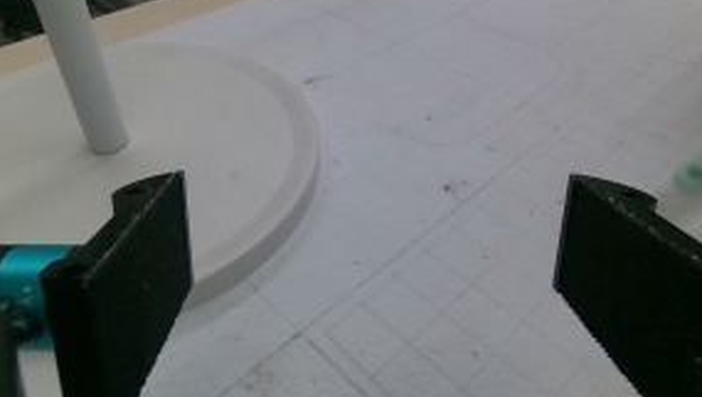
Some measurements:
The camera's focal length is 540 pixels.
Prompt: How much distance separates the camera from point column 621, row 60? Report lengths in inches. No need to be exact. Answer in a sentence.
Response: The distance from the camera to point column 621, row 60 is 14 inches.

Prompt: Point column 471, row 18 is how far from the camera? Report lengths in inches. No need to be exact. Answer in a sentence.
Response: By my estimate, point column 471, row 18 is 16 inches from the camera.

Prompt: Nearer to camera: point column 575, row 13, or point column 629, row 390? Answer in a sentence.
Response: In this photo, of point column 575, row 13 and point column 629, row 390, the one closer to the camera is point column 629, row 390.

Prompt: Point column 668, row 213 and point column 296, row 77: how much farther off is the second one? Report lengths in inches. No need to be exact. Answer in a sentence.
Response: How much farther point column 296, row 77 is than point column 668, row 213 from the camera: 3 inches.

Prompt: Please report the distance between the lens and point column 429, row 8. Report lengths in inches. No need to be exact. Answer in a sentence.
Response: Relative to the camera, point column 429, row 8 sits at a depth of 16 inches.

